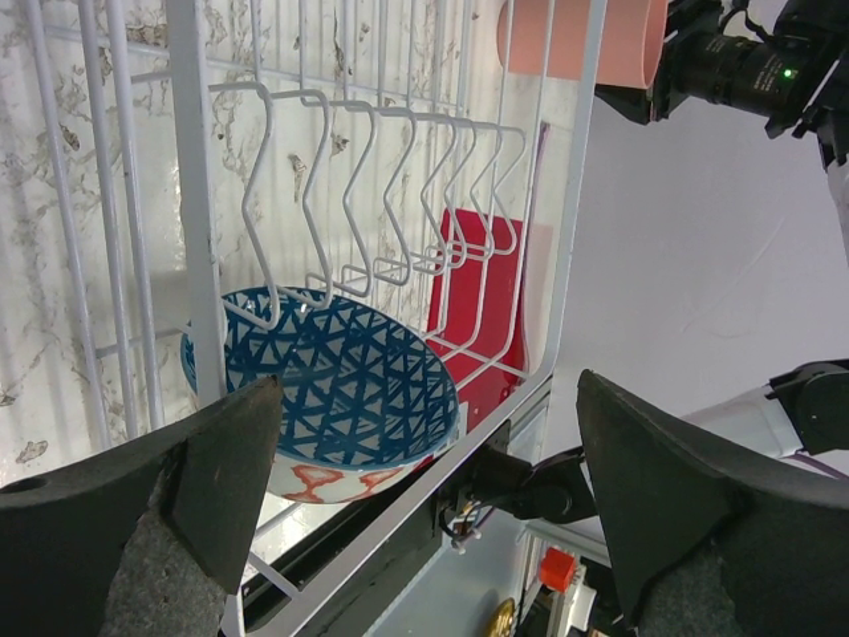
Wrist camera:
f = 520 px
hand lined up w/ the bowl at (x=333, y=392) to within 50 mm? no
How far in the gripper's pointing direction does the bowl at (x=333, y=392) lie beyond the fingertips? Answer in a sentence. Depth-wise, along the approach, the bowl at (x=333, y=392) lies in front of the fingers by 2.4 in.
